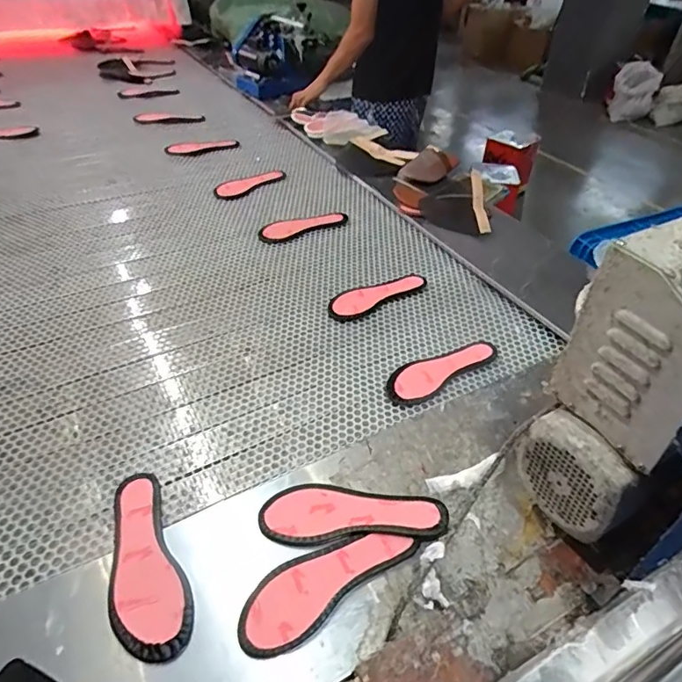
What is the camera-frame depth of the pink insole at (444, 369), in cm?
90.0
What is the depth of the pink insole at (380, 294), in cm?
104.6
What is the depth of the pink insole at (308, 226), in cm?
123.6
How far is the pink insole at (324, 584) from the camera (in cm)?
58.6
